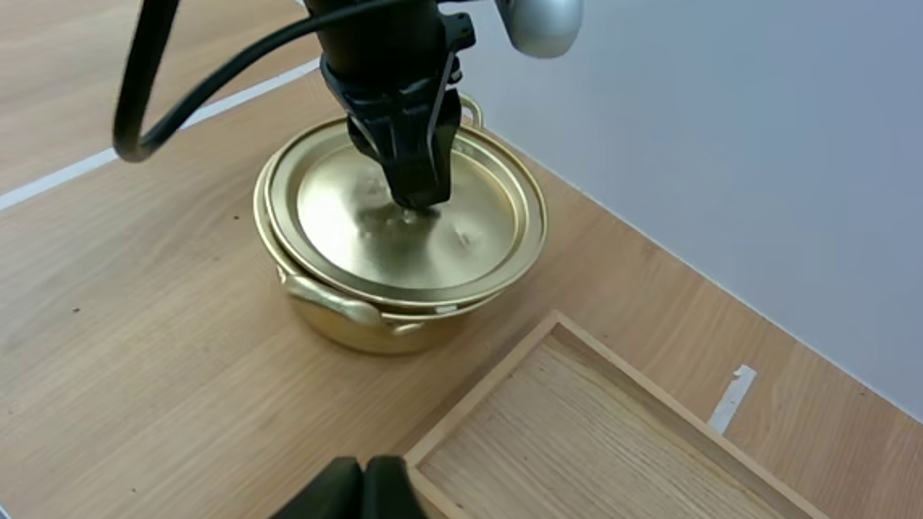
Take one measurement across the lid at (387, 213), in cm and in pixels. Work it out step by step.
True size ≈ 16.6 cm
Endpoints: (267, 206), (544, 224)
Size in pixels = √((544 - 267)² + (224 - 206)²) = 278 px
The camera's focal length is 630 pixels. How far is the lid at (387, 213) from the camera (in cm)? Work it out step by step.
Depth = focal length · true size / size in pixels = 630 · 16.6 / 278 = 37.6 cm
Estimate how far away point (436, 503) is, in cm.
32.2
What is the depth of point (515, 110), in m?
0.537
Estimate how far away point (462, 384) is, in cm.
39.8
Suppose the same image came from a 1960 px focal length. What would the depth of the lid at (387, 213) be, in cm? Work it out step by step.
Depth = focal length · true size / size in pixels = 1960 · 16.6 / 278 = 117.0 cm
